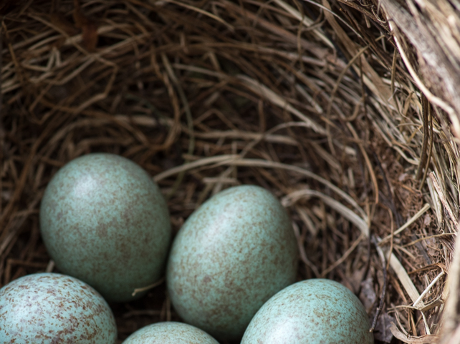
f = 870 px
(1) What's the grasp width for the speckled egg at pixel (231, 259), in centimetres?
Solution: 2.1
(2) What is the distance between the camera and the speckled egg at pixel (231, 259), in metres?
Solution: 0.149
